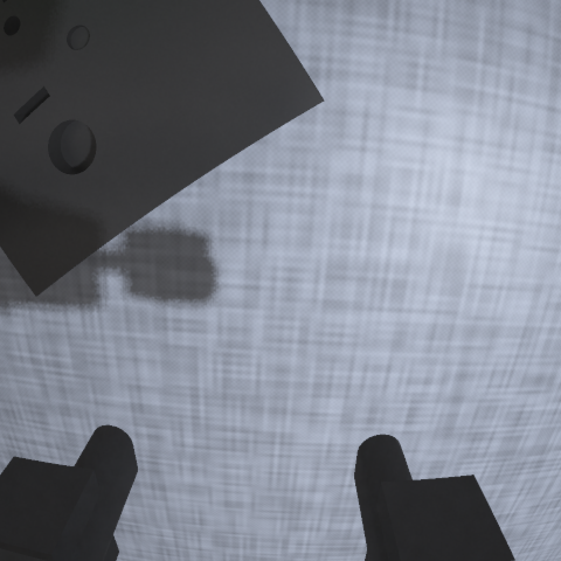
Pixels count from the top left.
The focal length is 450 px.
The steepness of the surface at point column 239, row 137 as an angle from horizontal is 0 deg.
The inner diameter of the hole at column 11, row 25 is 1 cm.
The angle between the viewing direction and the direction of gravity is 21 deg.
